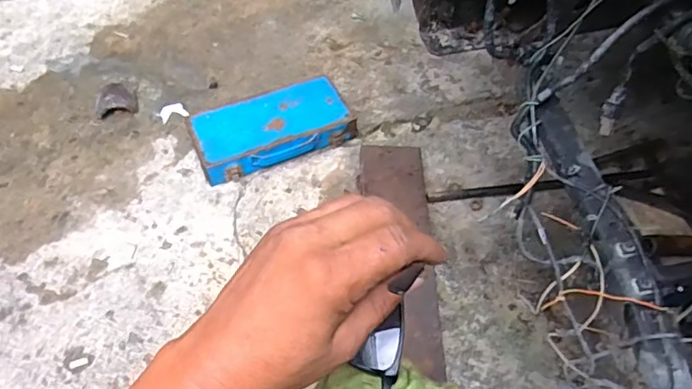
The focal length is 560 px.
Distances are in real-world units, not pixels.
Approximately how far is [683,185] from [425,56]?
62.1 cm

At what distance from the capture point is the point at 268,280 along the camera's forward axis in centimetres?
27.7

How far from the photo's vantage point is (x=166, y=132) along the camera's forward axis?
118.1cm

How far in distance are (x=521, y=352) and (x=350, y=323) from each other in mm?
664

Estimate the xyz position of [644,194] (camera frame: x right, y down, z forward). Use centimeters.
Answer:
(55.0, 0.1, 103.2)

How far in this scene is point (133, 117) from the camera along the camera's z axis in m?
1.205

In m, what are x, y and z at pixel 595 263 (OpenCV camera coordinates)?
(0.266, 0.073, 0.596)

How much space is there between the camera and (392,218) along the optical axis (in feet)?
0.990

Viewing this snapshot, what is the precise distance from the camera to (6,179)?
3.599 ft

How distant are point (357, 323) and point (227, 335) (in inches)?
2.59

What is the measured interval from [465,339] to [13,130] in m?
1.003

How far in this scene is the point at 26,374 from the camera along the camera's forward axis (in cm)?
86.6

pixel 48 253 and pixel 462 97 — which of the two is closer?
pixel 48 253

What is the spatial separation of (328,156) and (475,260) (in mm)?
343

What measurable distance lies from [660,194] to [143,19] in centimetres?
125.2

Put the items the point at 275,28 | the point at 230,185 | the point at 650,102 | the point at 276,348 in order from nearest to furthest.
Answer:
the point at 276,348, the point at 230,185, the point at 650,102, the point at 275,28

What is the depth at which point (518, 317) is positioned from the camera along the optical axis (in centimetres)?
90.7

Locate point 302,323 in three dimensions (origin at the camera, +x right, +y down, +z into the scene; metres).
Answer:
(-0.020, 0.061, 0.266)

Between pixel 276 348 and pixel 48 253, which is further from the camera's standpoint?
pixel 48 253

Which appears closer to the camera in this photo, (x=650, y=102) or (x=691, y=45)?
(x=691, y=45)

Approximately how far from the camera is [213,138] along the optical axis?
1.092 metres

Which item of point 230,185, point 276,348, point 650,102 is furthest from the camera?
point 650,102

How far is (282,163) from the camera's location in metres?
1.083
